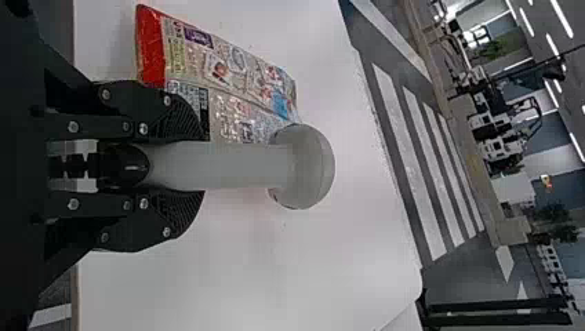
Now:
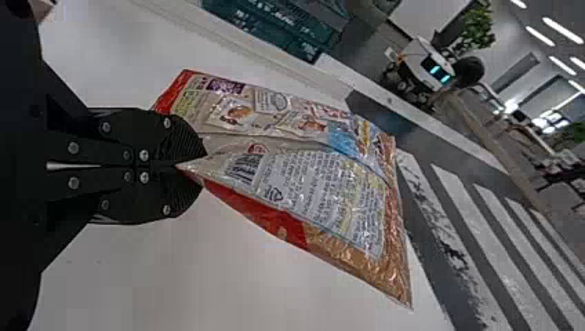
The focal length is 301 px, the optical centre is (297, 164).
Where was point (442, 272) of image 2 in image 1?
hidden
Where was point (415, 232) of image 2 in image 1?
hidden
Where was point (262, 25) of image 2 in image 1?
out of view
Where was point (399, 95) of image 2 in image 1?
out of view
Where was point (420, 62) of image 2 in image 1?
out of view
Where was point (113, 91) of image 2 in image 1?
out of view
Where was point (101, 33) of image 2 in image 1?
out of view
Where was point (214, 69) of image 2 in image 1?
out of view
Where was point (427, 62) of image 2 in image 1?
out of view
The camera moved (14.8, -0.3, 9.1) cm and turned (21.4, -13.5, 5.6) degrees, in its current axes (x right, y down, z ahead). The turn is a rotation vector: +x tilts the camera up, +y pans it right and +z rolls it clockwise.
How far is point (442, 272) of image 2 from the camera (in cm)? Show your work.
Match in image 1: hidden, so can't triangulate
Depth ≈ 207.4 cm
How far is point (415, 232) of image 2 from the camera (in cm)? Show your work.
Match in image 1: hidden, so can't triangulate
Depth ≈ 220.9 cm
